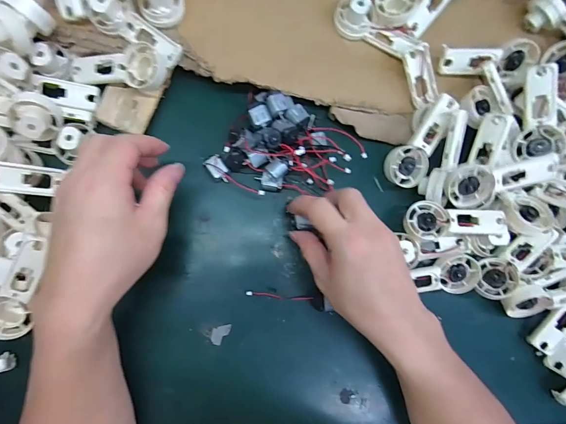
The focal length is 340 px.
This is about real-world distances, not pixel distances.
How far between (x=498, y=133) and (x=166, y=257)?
0.338 metres

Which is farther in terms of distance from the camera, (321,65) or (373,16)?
(321,65)

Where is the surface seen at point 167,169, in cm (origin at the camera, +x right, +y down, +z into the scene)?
(-9.3, -3.3, 26.7)

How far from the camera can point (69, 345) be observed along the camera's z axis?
0.677 feet

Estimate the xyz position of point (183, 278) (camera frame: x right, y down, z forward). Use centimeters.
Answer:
(-9.9, 6.7, 32.5)

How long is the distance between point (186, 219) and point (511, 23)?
41.6 centimetres

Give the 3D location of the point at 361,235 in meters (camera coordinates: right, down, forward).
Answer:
(0.060, 0.019, 0.263)

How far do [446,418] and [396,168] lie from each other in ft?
0.743

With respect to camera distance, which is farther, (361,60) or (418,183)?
(361,60)

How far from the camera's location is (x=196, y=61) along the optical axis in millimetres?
335

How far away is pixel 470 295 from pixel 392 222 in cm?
10.9

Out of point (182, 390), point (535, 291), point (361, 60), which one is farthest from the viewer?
point (361, 60)

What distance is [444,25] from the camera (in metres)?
0.398

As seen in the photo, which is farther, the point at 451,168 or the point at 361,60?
the point at 361,60

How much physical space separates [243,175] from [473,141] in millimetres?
231

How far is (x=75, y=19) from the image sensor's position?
12.58 inches

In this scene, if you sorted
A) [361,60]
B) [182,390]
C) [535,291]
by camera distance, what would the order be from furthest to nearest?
[361,60] > [535,291] > [182,390]

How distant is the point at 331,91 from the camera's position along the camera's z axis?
41.0 cm

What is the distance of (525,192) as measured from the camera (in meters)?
0.347

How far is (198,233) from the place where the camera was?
1.092ft

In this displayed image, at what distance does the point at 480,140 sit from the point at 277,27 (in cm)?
25.1

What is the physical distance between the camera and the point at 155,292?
31.6 centimetres

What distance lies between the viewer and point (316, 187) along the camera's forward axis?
0.348 m
